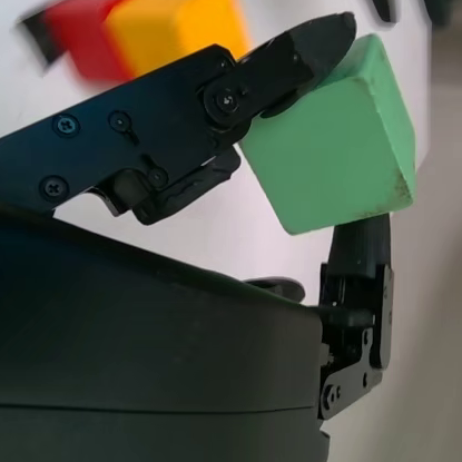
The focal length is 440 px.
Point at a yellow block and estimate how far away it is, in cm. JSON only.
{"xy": [175, 18], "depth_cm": 20.4}
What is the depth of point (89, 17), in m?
0.225
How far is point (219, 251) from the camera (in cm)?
44.1
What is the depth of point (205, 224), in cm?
41.2
